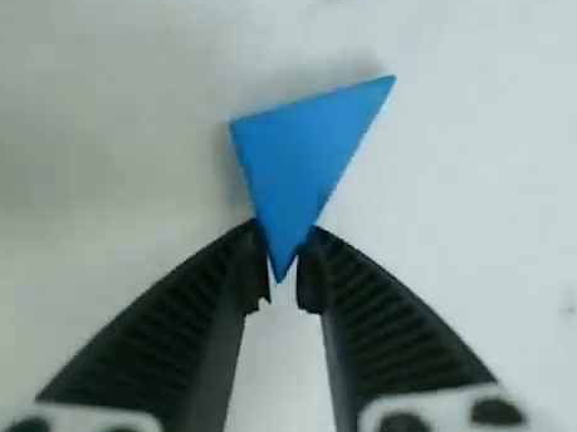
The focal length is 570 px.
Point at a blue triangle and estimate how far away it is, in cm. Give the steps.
Location: (294, 148)
Opposite edges: (232, 120), (337, 180)
Size in the image = sqrt((337 - 232)^2 + (180 - 120)^2) = 121 px
Physical size ≈ 2.6 cm
Distance = focal length * physical size / size in the image = 570 * 2.6 / 121 = 12.2 cm
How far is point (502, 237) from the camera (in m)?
0.139
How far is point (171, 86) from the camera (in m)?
0.125
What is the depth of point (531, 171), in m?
0.133
